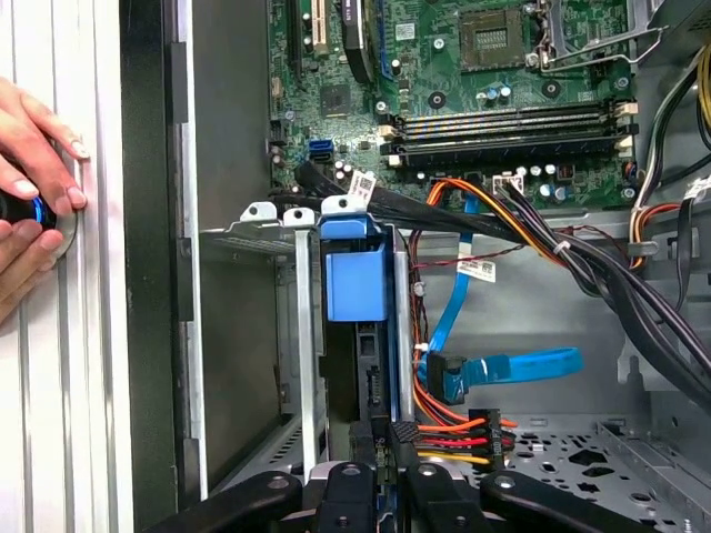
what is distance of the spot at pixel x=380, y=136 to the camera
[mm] 297 mm
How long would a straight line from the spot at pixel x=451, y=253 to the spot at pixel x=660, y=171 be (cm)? 13.9 cm
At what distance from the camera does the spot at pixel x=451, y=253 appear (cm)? 31.5 cm
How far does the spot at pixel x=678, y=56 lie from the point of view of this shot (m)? 0.279 m
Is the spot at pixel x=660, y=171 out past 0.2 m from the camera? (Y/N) Y
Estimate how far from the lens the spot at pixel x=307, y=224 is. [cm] 17.1 cm
